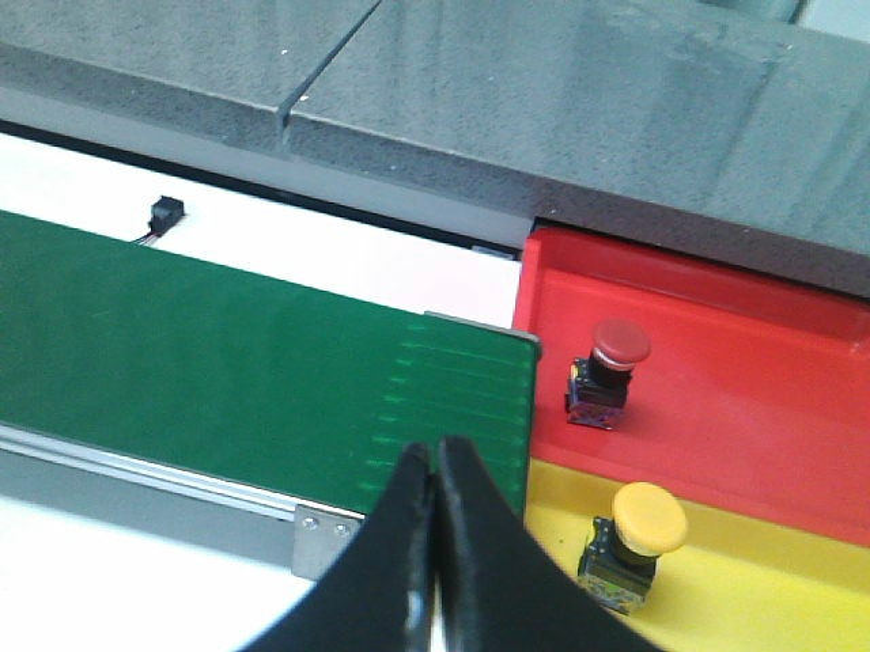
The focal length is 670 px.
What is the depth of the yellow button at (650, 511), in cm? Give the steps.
Physical size ≈ 3.6 cm
Edge pixels: (650, 484), (650, 556)
Size in pixels = 556 − 484 = 72 px
Depth = focal length × physical size / size in pixels = 670 × 3.6 / 72 = 33.5 cm
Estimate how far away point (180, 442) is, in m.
0.33
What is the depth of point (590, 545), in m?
0.37
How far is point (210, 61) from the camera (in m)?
0.58
